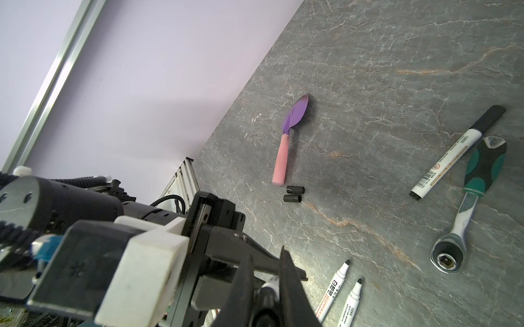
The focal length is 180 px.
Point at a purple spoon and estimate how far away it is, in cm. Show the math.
Position in the image: (297, 111)
Opposite edges: (274, 183), (299, 98)
Size in pixels = √((299 − 274)² + (183 − 98)²) = 89 px
Physical size ≈ 19.3 cm
Distance = focal length × physical size ÷ size in pixels = 180 × 19.3 ÷ 89 = 39.0 cm
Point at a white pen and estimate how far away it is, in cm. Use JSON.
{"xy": [337, 281], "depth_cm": 26.3}
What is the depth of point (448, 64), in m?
0.269
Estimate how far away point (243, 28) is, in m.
0.548
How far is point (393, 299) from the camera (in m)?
0.227
